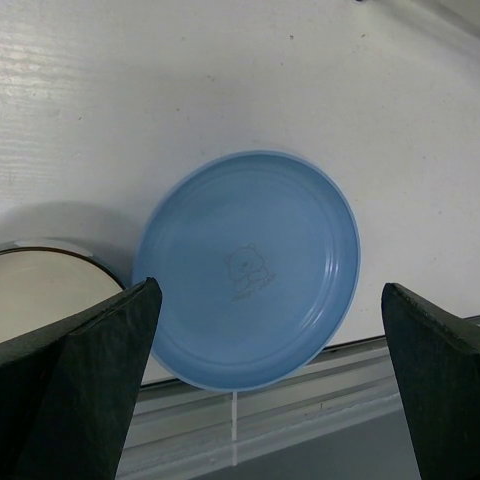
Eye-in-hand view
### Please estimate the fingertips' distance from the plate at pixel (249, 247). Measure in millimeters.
183mm

